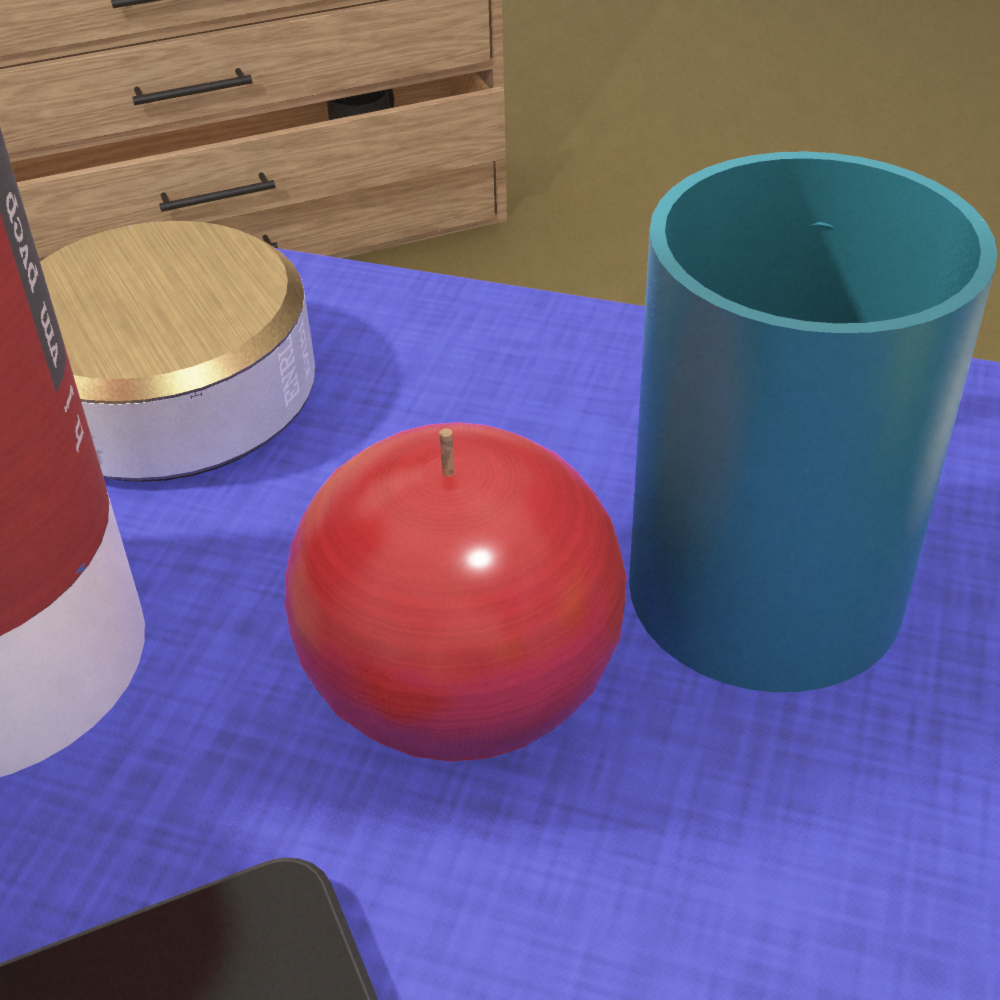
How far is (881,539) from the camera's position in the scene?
28.1 centimetres

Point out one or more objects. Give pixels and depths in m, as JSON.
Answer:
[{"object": "mug", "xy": [797, 412], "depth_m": 0.255}]

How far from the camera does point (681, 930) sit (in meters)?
0.266

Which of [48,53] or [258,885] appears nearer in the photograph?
[258,885]

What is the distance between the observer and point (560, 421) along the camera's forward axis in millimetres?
383

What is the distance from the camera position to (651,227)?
26.9 cm

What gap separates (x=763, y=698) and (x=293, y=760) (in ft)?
0.350

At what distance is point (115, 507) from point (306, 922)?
5.66 inches

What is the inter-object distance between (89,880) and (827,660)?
0.165 metres

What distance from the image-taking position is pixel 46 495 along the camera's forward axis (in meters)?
0.268

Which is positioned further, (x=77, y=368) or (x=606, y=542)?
(x=77, y=368)

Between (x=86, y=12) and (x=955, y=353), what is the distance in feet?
5.194

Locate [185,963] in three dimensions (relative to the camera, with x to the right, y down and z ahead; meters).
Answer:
(-0.059, 0.087, 0.254)

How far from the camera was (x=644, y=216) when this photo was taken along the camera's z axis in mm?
2047

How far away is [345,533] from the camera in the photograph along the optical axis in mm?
263

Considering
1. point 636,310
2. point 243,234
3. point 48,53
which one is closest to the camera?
point 243,234

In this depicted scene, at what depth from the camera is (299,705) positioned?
31.0cm

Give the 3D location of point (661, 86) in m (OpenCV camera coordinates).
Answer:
(0.282, -0.723, 2.367)
